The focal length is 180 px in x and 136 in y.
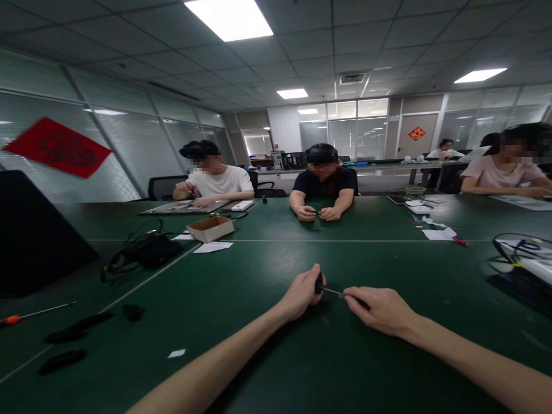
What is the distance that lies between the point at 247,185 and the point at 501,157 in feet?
5.481

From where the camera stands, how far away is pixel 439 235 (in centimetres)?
50.3

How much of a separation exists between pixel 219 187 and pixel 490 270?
5.235 feet

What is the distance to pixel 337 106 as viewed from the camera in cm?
478.7

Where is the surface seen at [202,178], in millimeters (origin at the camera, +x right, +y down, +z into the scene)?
(-548, -303, 1578)

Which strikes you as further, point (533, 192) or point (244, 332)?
point (533, 192)

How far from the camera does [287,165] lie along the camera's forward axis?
3.282m

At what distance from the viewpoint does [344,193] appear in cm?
96.2

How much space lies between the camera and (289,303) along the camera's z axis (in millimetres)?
306

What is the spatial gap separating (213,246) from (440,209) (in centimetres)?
99.9

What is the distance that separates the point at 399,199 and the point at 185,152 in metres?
1.401

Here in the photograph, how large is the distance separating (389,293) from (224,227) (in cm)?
61.2

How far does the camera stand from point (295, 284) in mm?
343

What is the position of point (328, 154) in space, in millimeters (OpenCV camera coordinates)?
(279, -372, 915)

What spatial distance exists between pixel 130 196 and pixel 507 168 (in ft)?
18.340

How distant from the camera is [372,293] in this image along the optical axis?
0.922ft

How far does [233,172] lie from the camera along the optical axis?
57.45 inches

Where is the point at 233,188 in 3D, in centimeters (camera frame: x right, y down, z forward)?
(-30.7, -19.1, 149.1)

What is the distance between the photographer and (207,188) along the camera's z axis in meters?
1.597
